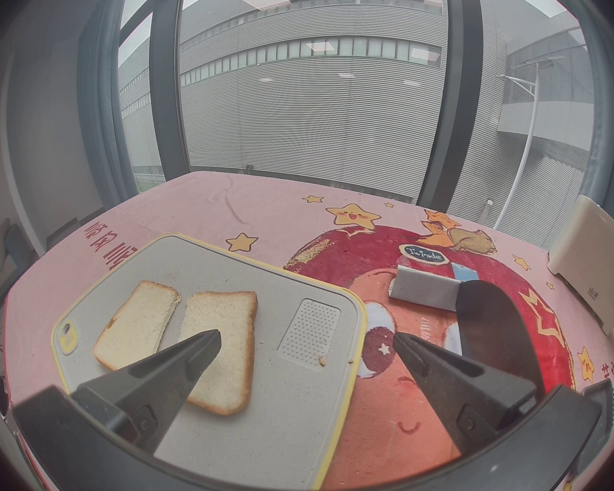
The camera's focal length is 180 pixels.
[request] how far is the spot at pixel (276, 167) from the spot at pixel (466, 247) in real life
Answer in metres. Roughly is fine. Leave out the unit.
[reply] 0.85
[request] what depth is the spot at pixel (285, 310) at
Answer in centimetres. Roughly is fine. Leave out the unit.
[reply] 14
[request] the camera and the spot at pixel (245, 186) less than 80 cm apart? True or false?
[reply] true
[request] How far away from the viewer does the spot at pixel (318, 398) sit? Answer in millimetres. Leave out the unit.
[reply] 87
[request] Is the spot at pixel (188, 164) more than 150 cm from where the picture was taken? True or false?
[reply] false
